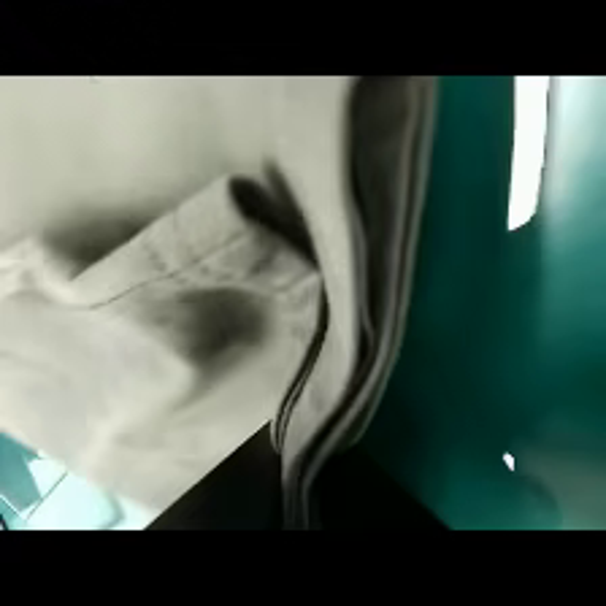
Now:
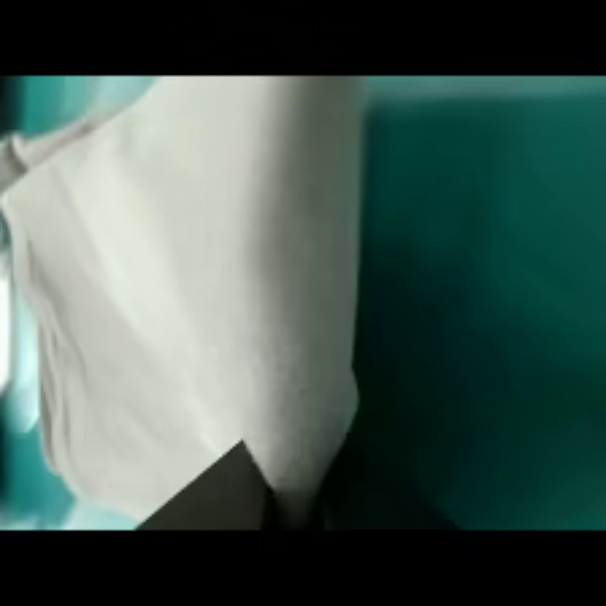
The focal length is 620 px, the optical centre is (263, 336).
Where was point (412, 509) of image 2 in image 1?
on the gripper
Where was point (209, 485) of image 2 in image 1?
on the gripper
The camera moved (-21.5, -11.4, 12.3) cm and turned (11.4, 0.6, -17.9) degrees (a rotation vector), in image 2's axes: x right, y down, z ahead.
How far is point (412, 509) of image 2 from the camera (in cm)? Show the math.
In image 1: it moves with the camera, so can't triangulate
Estimated depth ≈ 11.0 cm
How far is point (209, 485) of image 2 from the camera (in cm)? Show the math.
In image 1: it moves with the camera, so can't triangulate
Estimated depth ≈ 12.3 cm
